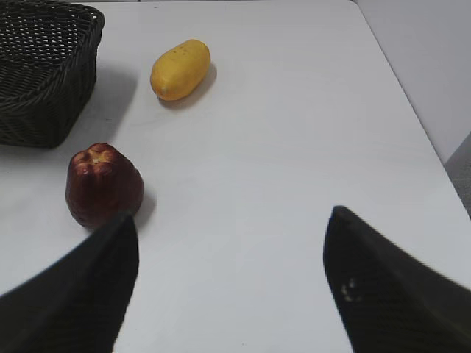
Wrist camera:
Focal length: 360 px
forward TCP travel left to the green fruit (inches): Not visible.
